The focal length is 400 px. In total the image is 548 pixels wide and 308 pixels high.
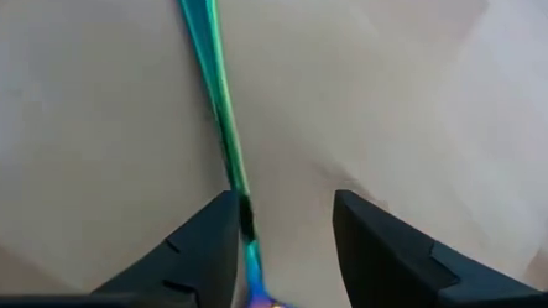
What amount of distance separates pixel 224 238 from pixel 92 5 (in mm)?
74

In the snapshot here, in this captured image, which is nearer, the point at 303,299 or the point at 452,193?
the point at 303,299

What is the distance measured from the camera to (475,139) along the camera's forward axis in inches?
6.30

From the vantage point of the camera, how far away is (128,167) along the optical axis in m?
0.112

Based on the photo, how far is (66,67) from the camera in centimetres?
10.5

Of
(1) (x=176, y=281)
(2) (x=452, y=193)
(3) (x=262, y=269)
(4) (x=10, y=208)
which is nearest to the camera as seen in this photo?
(1) (x=176, y=281)

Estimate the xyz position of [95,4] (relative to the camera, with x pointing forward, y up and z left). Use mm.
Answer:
(107, 41, 49)

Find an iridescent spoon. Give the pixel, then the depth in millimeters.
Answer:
(224, 139), 122 millimeters

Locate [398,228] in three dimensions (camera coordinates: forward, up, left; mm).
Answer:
(82, -15, -25)

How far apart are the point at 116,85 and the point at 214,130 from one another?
30 millimetres

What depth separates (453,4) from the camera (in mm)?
153

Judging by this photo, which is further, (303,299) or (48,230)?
(303,299)

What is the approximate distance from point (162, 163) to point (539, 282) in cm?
16.6

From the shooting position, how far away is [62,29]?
4.11 inches

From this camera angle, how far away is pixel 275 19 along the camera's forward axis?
0.127 meters

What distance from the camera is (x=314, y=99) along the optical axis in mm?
133

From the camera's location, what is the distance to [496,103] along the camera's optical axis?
163 mm

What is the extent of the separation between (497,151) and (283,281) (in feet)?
0.334
